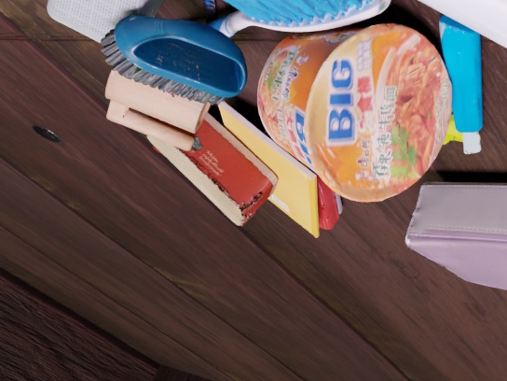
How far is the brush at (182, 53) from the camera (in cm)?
76.3
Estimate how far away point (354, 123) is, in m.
0.692
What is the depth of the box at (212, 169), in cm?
103.7
